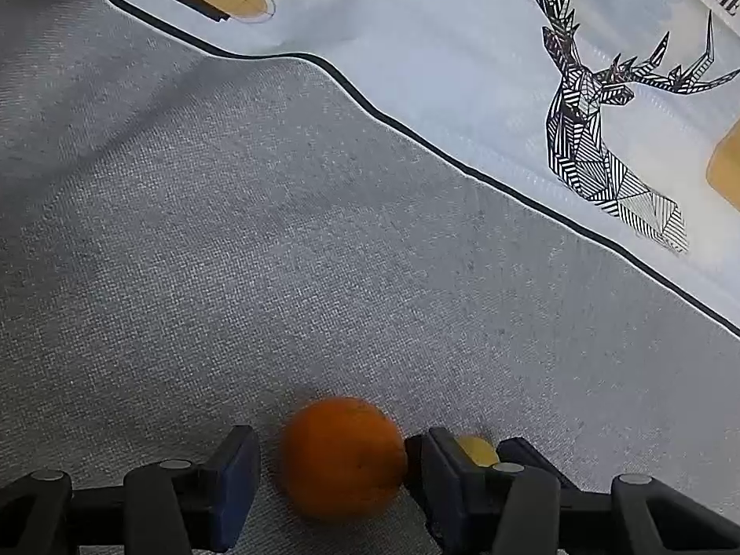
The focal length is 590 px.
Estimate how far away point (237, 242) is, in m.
0.203
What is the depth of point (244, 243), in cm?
20.4
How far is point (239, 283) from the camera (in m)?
0.198
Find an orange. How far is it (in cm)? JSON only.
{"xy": [344, 462], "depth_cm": 16.2}
